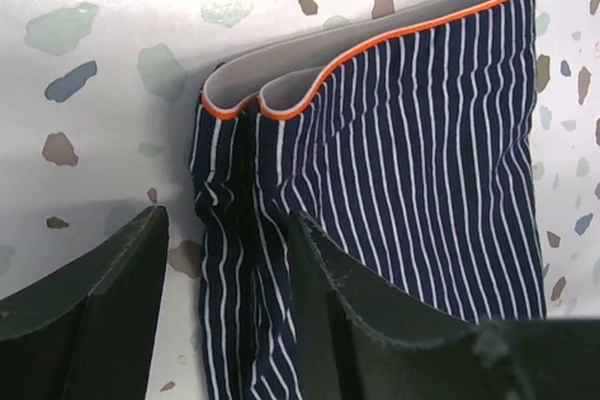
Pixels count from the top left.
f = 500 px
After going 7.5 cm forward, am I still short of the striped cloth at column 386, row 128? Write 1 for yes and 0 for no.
0
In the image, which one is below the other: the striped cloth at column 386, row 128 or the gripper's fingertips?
the gripper's fingertips
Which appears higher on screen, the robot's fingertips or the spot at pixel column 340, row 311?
the robot's fingertips
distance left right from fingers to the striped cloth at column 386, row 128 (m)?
right: 0.06 m
